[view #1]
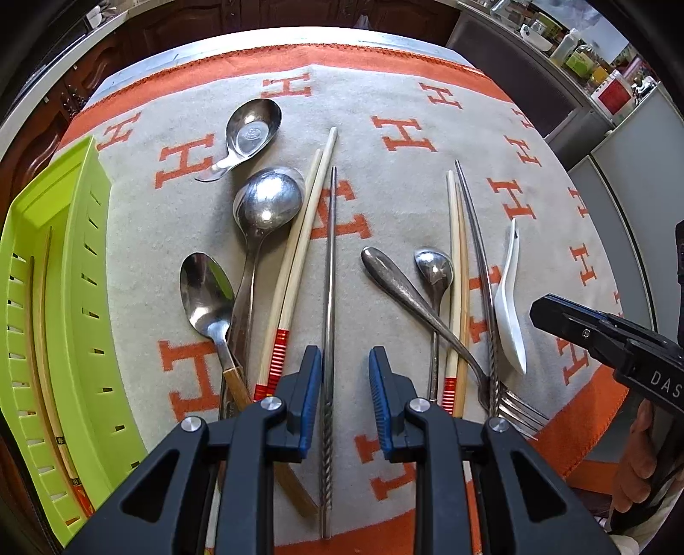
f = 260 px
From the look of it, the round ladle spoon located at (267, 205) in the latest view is 13.5 centimetres from the camera.
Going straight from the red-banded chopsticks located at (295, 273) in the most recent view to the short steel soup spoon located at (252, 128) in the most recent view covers 12.1 centimetres.
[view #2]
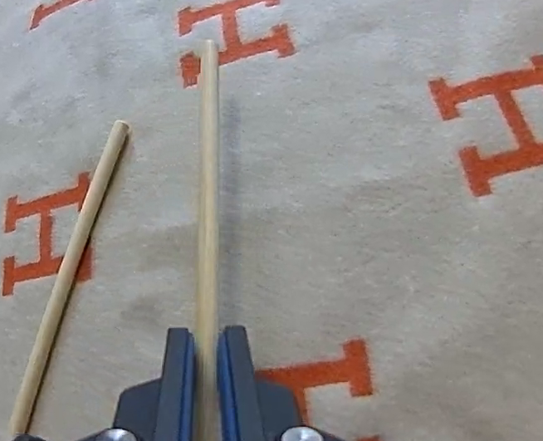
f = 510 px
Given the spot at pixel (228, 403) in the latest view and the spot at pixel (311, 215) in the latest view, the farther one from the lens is the spot at pixel (311, 215) in the latest view.
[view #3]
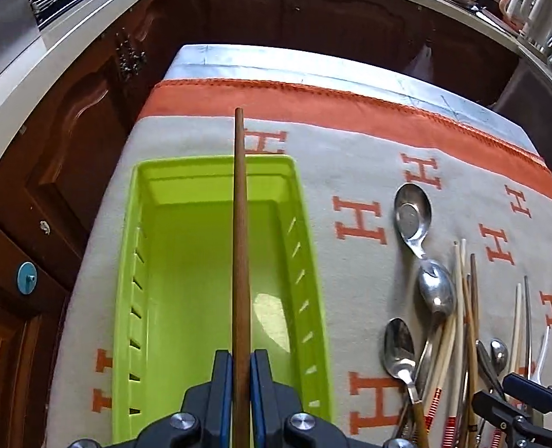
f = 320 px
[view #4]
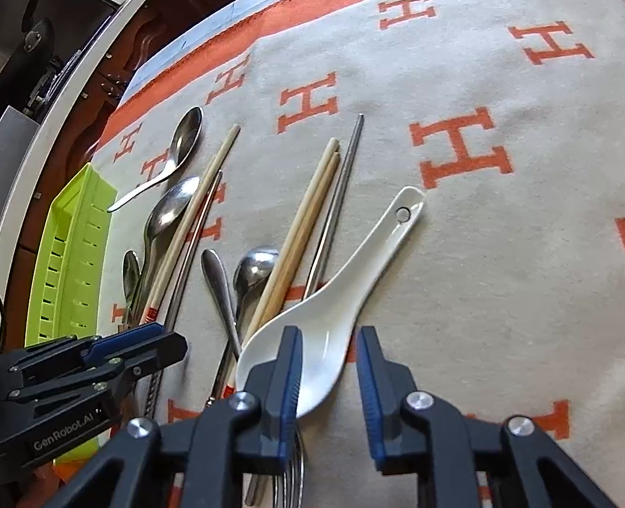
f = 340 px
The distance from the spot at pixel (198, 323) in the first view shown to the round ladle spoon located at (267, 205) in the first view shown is 7.3 centimetres.
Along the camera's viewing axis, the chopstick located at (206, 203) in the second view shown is 14.6 centimetres out.
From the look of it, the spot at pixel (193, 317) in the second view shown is 15.4 centimetres from the camera.
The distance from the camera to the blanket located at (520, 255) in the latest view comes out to 12.3 centimetres.
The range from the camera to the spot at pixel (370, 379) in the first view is 11.8 centimetres.
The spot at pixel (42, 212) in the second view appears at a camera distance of 18.8 centimetres.
